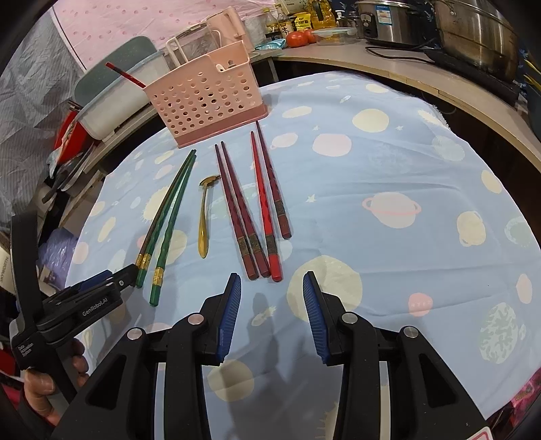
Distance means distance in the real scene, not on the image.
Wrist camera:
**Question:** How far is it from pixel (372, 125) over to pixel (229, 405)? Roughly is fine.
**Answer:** ~0.33 meters

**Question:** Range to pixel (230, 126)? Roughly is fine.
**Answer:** ~0.33 meters

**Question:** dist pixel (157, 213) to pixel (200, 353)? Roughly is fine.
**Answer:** ~0.23 meters

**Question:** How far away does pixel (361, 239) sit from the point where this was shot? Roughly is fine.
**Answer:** ~0.15 meters

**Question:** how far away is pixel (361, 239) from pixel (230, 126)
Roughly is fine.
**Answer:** ~0.29 meters

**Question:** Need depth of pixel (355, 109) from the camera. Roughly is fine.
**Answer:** ~0.26 meters

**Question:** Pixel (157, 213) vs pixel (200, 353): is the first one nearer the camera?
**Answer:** No

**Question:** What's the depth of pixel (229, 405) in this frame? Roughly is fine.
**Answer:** ~0.11 meters

